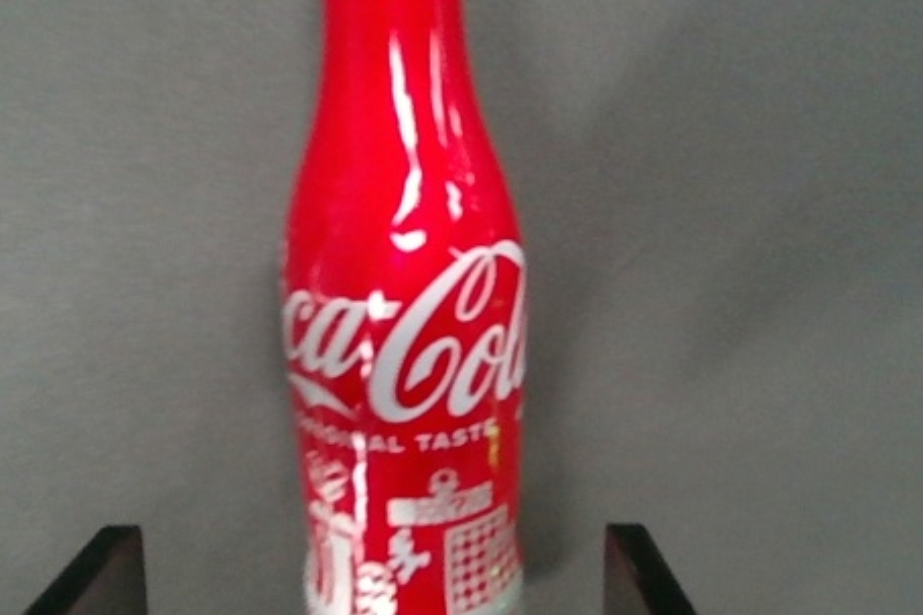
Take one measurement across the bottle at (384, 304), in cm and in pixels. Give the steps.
True size ≈ 4.6 cm
Edge pixels: (282, 304), (524, 304)
Apparent size = 524 - 282 = 242 px
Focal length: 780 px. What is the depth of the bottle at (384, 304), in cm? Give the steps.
Depth = focal length · true size / apparent size = 780 · 4.6 / 242 = 14.8 cm
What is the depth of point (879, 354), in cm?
20.7
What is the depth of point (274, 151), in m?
0.178
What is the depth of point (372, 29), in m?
0.137
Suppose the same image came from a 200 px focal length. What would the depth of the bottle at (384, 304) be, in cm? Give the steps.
Depth = focal length · true size / apparent size = 200 · 4.6 / 242 = 3.8 cm
